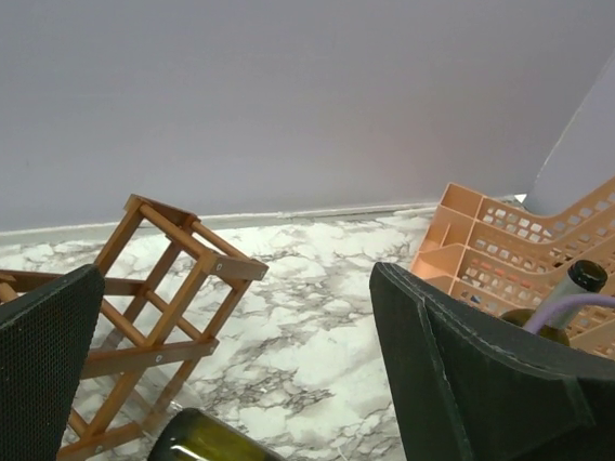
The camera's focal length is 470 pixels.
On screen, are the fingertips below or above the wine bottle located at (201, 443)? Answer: In the shot, the fingertips are above the wine bottle located at (201, 443).
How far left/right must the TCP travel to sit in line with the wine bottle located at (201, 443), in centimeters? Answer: Roughly 3.5 centimeters to the left for the wine bottle located at (201, 443).
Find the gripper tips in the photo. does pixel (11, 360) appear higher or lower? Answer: Pixel (11, 360) is lower in the photo.
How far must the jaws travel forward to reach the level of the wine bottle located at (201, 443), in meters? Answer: 0.011 meters in the pointing direction.
